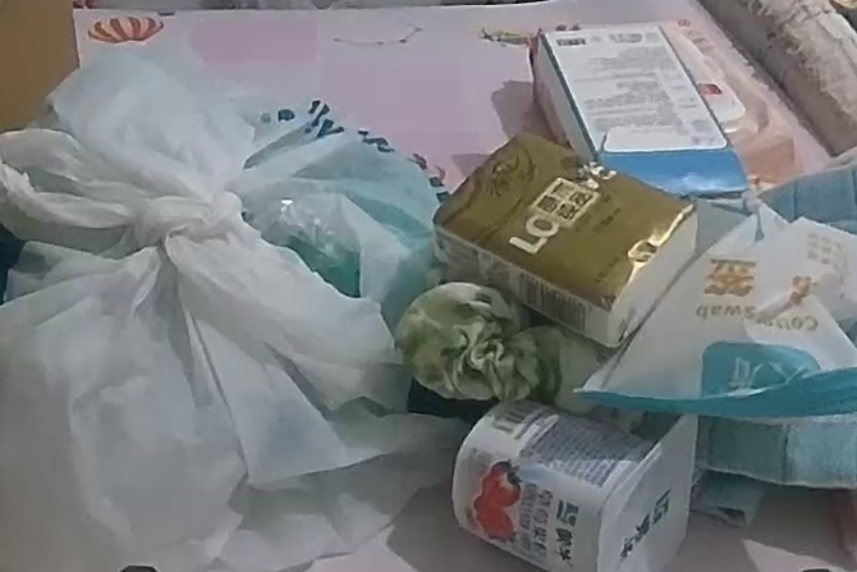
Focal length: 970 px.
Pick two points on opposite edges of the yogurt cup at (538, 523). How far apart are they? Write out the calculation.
True size ≈ 7.9 cm
Edge pixels: (456, 518), (685, 533)
Apparent size = √((685 − 456)² + (533 − 518)²) = 229 px
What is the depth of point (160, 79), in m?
0.35
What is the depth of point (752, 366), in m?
0.29
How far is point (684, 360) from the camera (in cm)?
29.9
